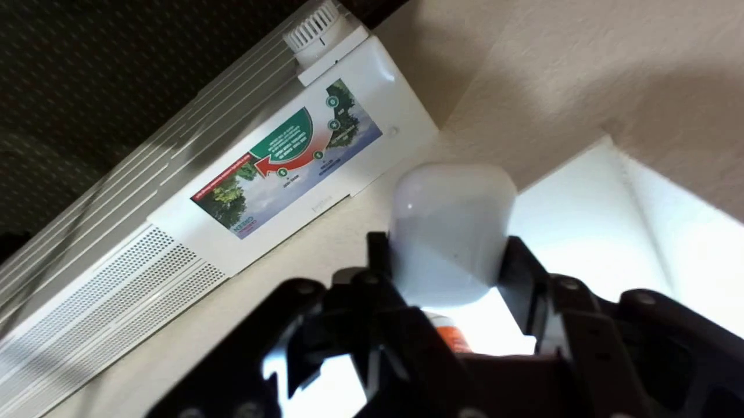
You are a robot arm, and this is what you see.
Set the gripper width for the whitish airpod case: how wide is it? 1.7 in.
Work out which of the radiator and the whitish airpod case is closer to the camera. The whitish airpod case.
What distance is there between the radiator near (325, 157) and the whitish airpod case near (451, 232)? 13.0 in.
